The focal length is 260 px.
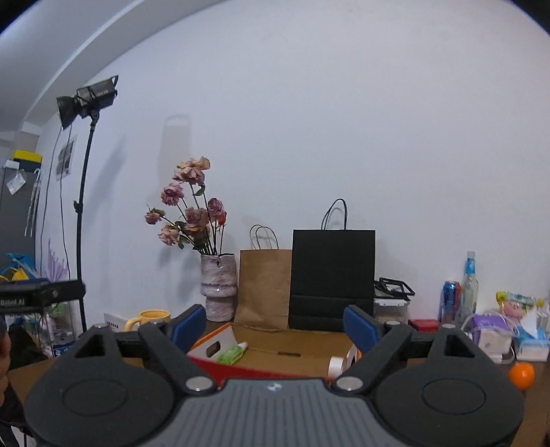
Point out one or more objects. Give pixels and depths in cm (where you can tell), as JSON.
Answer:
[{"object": "orange", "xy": [522, 374]}, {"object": "white roll", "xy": [335, 366], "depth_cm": 46.4}, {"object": "box", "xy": [282, 344], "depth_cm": 61.1}, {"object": "green bottle", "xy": [233, 353], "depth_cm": 54.7}]

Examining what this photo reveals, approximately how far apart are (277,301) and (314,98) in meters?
0.759

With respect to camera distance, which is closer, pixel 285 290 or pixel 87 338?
pixel 87 338

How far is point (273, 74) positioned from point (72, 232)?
1703mm

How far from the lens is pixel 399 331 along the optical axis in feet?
0.269

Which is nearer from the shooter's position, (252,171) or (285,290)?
(285,290)

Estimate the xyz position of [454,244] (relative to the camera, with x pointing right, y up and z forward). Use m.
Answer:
(0.588, 0.010, 0.693)

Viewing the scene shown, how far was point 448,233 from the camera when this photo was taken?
0.702 m

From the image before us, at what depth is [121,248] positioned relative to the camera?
3.959 ft

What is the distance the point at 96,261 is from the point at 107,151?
2.298 feet

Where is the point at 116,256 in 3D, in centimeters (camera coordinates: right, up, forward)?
(-88.4, -4.8, 122.3)

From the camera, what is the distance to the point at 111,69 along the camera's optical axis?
1387mm

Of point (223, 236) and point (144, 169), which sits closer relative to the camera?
point (223, 236)

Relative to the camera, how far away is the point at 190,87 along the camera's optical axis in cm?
106.3

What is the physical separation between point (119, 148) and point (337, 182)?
127.7 centimetres

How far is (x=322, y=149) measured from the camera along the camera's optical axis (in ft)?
2.782

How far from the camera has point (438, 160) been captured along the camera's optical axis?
27.83 inches

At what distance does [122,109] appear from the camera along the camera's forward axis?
4.143 ft
